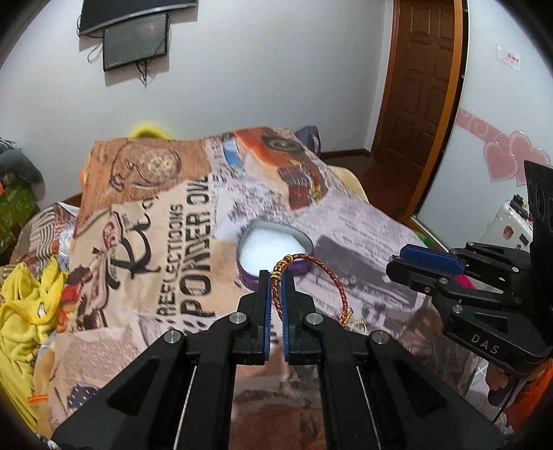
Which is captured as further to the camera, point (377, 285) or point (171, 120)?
point (171, 120)

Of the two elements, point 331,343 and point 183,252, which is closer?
point 331,343

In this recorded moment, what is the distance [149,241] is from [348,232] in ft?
1.02

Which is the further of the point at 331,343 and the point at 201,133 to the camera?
the point at 201,133

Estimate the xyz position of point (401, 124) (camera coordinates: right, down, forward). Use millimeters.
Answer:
(1155, -920, 1571)

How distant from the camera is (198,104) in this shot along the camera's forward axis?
1129 mm

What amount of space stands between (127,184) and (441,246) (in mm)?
1516

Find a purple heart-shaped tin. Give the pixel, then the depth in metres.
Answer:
(247, 276), 0.242 metres

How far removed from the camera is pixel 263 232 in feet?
0.99

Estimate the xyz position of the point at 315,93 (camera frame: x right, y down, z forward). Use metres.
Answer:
(0.308, -1.027, 1.444)

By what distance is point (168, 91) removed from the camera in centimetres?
98.0

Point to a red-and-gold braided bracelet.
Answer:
(332, 277)

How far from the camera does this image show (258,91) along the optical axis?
125.3 centimetres

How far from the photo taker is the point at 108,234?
352mm

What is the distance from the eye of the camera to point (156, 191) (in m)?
0.45

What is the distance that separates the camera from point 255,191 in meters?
0.40

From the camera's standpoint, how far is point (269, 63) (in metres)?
1.14

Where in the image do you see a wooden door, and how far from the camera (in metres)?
(422, 87), 1.212 metres

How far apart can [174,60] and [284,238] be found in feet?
4.21

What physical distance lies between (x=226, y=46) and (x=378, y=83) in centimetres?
150.0
